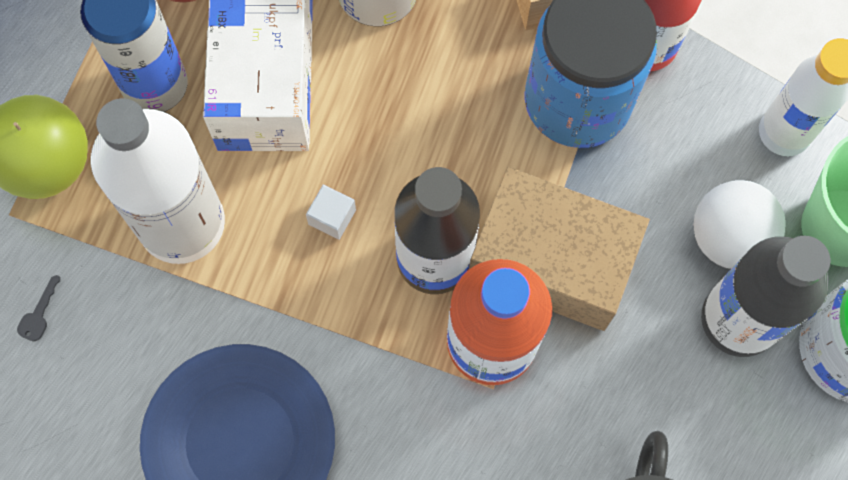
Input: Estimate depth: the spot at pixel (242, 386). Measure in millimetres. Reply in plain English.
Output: Estimated at 922 millimetres.
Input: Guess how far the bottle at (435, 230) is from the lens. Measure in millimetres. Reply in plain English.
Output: 822 millimetres from the camera.
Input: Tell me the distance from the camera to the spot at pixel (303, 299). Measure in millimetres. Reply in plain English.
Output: Looks like 943 millimetres.
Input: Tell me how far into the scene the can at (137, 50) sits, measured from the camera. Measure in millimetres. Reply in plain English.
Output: About 877 millimetres.
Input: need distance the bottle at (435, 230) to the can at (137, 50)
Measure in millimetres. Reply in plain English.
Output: My estimate is 252 millimetres.
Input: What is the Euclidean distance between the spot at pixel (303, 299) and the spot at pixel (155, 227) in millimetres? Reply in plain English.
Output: Around 136 millimetres, point to point.
